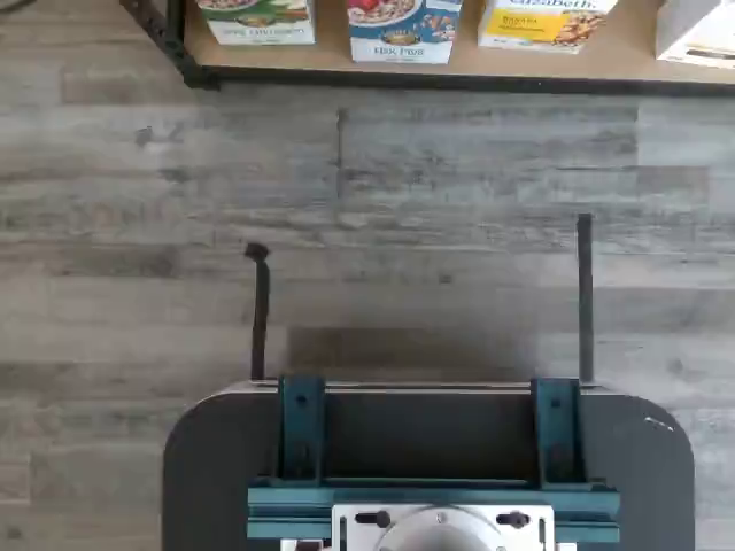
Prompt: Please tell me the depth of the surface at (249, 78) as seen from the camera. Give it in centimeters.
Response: I'd say 96.8 cm.

